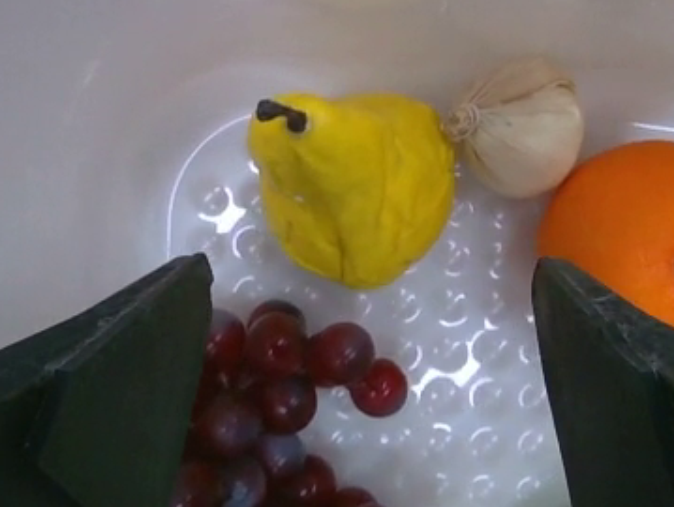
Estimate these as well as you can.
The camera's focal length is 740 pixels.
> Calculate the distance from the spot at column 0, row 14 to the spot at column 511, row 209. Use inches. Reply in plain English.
The spot at column 0, row 14 and the spot at column 511, row 209 are 7 inches apart.
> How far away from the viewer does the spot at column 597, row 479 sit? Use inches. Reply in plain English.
Seen from the camera, the spot at column 597, row 479 lies at a depth of 4 inches.
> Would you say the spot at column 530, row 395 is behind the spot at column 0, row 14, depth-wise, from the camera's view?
yep
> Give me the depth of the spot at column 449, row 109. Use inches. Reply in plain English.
The depth of the spot at column 449, row 109 is 10 inches.
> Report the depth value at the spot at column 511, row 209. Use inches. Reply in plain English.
In camera coordinates, the spot at column 511, row 209 has a depth of 11 inches.
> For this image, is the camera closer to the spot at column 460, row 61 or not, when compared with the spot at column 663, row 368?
nope
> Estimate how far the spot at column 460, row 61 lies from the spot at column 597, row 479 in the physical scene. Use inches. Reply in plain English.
Going straight from the spot at column 597, row 479 to the spot at column 460, row 61 covers 6 inches.
